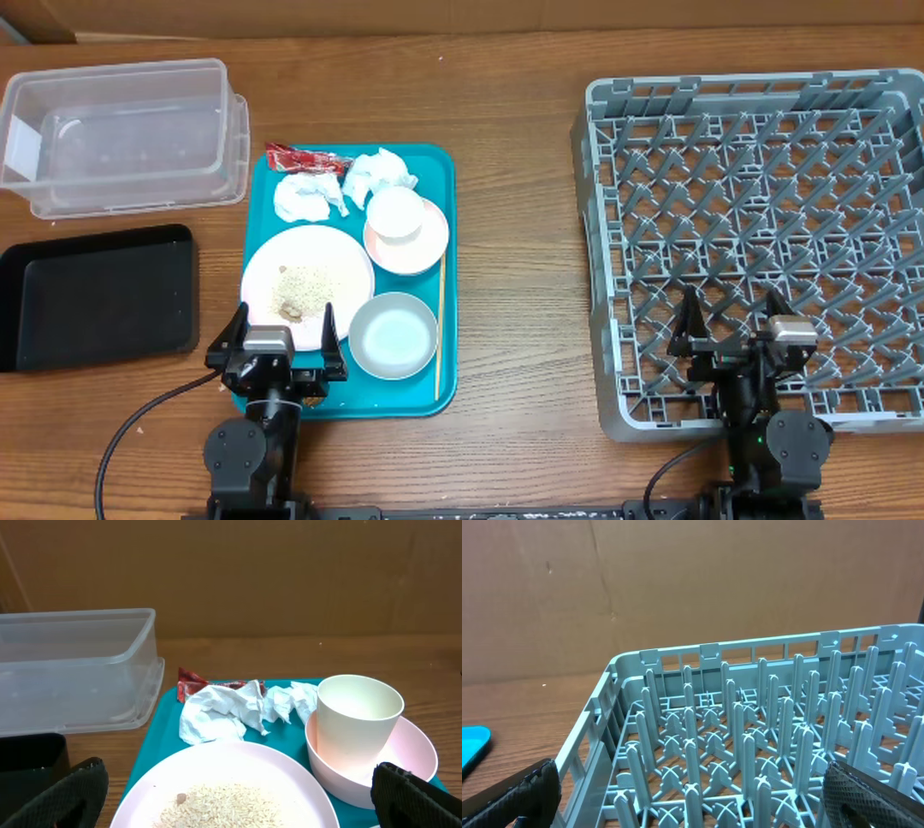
How far does the plate at (249,768) sit to either side of the jaws? 0.4 inches right
Along the gripper's forward direction, how far do the fingertips have left to the plate at (249,768)? about 5.7 inches
